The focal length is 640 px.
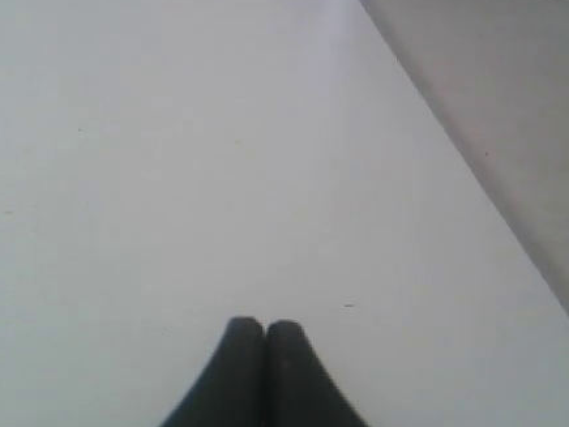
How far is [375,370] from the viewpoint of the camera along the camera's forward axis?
12.69 inches

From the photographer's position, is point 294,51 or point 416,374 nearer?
point 416,374

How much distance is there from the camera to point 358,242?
15.41 inches

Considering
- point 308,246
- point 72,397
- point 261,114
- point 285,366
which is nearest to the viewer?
point 285,366

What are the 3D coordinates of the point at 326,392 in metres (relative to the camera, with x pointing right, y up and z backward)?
(0.006, -0.024, -0.086)

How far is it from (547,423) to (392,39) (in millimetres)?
427

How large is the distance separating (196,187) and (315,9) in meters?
0.32

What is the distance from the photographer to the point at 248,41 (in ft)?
1.86

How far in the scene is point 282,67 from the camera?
543mm

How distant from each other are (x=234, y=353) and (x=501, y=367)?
279 mm

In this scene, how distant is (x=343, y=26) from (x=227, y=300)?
0.38m

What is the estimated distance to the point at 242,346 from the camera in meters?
0.10

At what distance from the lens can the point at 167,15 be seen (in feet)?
1.89

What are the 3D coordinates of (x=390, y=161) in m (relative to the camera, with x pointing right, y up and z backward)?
(0.076, 0.038, -0.465)

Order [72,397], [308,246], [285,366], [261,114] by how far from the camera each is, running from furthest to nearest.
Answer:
[261,114] > [308,246] > [72,397] > [285,366]

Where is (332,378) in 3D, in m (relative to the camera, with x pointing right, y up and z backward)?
(0.006, -0.022, -0.088)

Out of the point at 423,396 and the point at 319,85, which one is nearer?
the point at 423,396

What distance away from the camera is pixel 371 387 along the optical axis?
0.31m

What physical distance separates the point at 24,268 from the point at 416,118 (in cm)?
32.4

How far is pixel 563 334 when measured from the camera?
36.6cm

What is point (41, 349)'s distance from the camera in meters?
0.30

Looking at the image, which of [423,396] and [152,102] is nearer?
[423,396]

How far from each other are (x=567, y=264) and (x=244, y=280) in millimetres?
219
